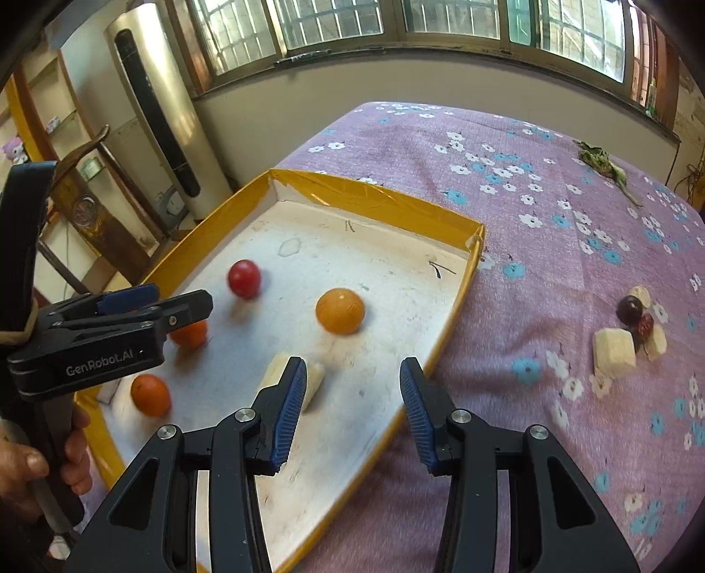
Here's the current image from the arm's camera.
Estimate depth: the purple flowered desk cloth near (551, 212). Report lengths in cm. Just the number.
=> 23.0
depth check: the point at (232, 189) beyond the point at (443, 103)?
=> Yes
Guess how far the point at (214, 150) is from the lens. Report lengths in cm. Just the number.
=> 162.6
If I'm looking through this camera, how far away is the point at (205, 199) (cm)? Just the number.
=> 157.2
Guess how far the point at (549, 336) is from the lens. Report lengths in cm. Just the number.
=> 15.6
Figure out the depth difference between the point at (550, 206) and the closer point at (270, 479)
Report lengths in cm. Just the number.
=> 10.1
